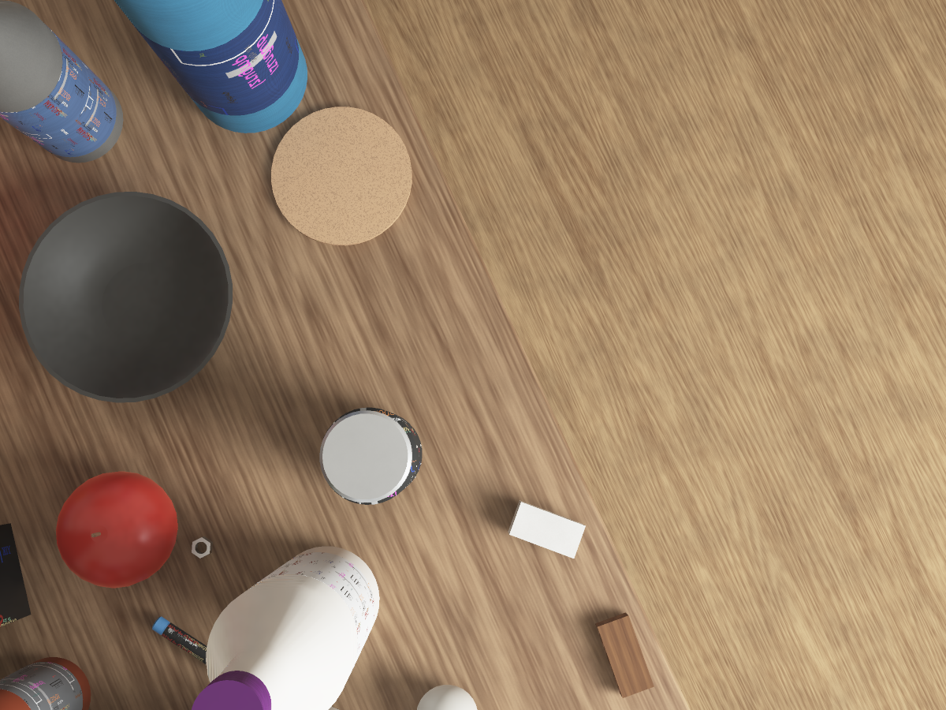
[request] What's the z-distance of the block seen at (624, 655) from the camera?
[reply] 0.693 m or so.
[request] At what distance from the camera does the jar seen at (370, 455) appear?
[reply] It's about 0.599 m away.
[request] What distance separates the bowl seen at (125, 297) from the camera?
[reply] It's roughly 0.719 m from the lens.
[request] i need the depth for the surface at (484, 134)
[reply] It's 1.461 m away.
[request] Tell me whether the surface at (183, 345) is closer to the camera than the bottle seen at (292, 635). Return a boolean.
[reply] False
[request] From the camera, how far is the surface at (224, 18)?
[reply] 0.555 m.
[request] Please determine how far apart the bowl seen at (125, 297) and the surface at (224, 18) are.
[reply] About 0.247 m, straight-line.
